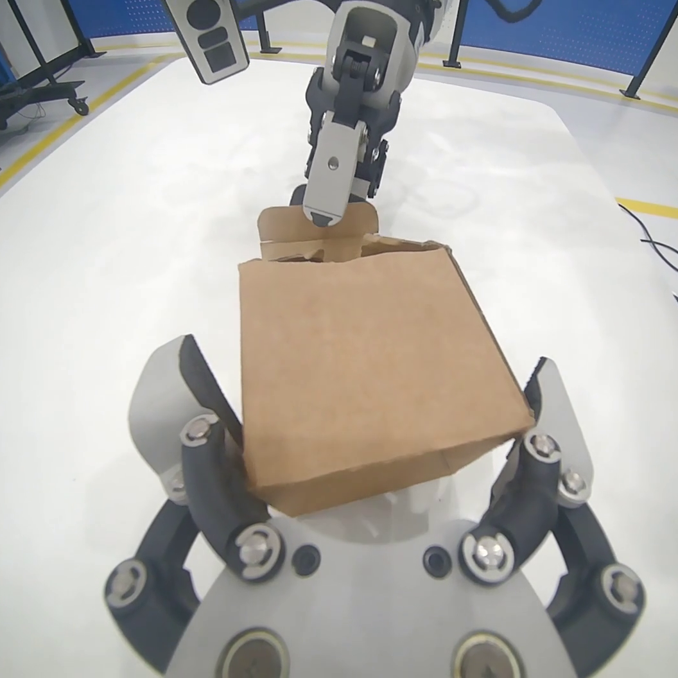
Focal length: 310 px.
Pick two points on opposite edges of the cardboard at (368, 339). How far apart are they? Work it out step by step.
Physical size ≈ 8.2 cm
Edge pixels: (242, 372), (479, 311)
Size in pixels = √((479 - 242)² + (372 - 311)²) = 245 px
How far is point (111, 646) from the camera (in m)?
0.105
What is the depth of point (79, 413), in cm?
15.4
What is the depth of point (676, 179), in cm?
160.9
